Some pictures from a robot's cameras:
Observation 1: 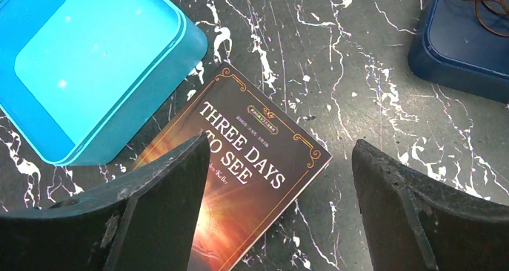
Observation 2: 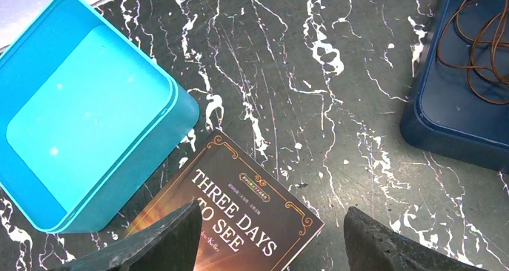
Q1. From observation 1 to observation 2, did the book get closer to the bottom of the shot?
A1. yes

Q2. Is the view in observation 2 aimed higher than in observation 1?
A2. yes

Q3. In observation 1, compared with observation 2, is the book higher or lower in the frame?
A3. higher

